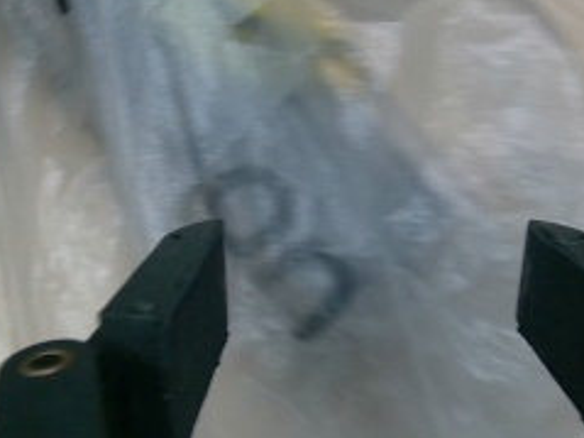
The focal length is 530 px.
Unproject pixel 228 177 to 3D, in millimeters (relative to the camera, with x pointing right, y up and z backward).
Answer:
(-25, 17, -216)

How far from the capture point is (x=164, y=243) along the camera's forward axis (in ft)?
0.302

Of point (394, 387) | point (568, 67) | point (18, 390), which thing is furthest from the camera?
point (568, 67)

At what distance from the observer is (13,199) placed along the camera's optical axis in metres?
0.221

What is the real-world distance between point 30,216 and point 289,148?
106mm

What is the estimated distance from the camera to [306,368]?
7.48 inches

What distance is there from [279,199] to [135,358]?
14.5 cm

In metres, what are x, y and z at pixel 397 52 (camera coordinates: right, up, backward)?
(0.048, 0.075, -0.239)

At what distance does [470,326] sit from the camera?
0.193 meters

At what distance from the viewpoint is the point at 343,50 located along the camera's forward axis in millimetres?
237

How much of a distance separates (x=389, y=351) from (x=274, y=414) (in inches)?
1.82

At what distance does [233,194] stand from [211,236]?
0.394ft

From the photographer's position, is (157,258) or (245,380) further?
(245,380)

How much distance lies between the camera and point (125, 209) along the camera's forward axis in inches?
8.48

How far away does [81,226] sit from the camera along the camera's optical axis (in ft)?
0.705

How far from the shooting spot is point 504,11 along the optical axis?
250 millimetres

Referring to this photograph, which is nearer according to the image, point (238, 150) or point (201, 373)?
point (201, 373)

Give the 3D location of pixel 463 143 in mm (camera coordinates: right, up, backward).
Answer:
(73, 32, -223)

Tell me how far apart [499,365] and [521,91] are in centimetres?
12.2

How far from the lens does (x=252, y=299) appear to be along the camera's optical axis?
200 millimetres

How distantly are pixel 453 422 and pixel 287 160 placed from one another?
0.382 feet

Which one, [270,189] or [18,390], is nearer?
[18,390]

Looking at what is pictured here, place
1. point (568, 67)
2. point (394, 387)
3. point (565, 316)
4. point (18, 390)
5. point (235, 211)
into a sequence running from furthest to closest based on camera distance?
point (568, 67)
point (235, 211)
point (394, 387)
point (565, 316)
point (18, 390)
